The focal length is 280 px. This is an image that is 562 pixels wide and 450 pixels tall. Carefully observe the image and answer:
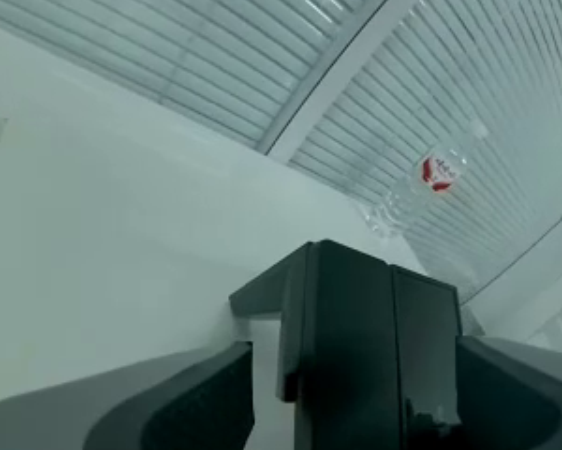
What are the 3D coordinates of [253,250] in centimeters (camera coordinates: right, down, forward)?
(-2.4, 2.3, 25.8)

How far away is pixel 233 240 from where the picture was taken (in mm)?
251

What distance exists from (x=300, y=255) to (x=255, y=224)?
0.168 m

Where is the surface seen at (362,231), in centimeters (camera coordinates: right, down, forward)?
(12.0, 1.1, 40.6)

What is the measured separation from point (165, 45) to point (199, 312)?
0.310m

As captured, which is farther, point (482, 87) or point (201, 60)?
point (482, 87)

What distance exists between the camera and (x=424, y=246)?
2.247ft

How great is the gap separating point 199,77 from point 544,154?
31.56 inches

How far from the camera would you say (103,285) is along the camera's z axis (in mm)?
163

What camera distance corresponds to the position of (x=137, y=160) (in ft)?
0.812

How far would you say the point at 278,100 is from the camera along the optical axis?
381 mm

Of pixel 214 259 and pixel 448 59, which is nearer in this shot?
pixel 214 259

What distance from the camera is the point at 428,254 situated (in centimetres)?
71.5

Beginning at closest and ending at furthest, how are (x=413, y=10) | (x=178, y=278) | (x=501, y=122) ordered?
(x=178, y=278) < (x=413, y=10) < (x=501, y=122)

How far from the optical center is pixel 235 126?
40.1 cm

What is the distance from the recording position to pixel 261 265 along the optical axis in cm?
25.0

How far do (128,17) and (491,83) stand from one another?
570mm

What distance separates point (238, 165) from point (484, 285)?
1114 millimetres

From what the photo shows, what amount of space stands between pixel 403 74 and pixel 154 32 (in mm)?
346

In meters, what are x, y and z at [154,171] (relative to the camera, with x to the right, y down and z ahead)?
(-0.114, -0.046, 0.252)

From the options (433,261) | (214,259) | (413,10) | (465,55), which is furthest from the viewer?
(433,261)

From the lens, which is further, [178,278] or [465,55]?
[465,55]

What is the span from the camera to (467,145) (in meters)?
0.324
